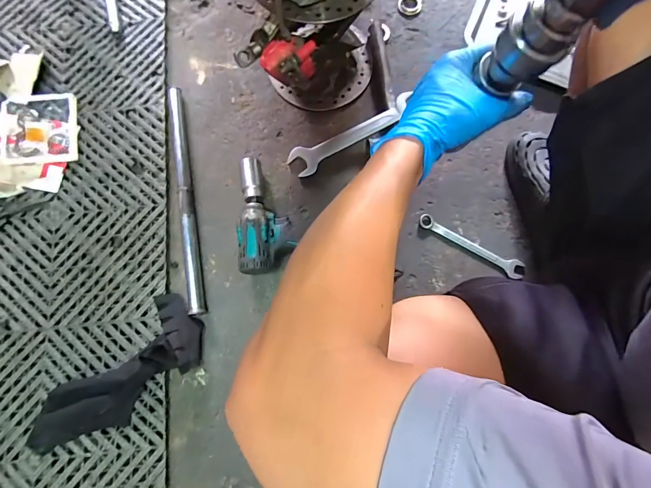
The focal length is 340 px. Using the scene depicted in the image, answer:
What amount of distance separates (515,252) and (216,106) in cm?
64.1

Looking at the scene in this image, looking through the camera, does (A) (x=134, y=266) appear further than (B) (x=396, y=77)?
No

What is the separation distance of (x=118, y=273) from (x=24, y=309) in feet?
0.55

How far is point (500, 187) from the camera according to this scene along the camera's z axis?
25.43 inches

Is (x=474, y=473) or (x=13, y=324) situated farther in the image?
(x=13, y=324)

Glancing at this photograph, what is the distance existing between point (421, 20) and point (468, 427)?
81.7 centimetres

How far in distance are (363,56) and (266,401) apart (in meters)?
0.72

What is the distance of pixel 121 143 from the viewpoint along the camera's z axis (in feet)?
2.12

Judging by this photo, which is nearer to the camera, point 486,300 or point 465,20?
point 486,300

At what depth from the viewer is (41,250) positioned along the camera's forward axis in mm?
612

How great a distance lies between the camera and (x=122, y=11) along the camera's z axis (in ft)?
2.32

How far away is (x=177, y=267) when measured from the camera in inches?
24.23

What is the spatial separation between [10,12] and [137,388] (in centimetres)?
82.1

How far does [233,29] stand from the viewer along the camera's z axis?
71.6cm

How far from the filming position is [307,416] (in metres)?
0.15

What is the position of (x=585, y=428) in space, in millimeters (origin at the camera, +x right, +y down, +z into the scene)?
(92, 65, 119)

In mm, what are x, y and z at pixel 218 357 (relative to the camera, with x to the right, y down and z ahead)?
(-186, 196, 583)

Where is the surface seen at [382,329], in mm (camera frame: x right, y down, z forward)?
(32, 48, 187)

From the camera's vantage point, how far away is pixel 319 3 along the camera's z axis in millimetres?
476

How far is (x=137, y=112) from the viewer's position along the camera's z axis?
0.66 metres

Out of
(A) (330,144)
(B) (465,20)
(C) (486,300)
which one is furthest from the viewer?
(B) (465,20)

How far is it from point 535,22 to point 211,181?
549mm

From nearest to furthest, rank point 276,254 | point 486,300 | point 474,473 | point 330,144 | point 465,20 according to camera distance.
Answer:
1. point 474,473
2. point 486,300
3. point 276,254
4. point 330,144
5. point 465,20
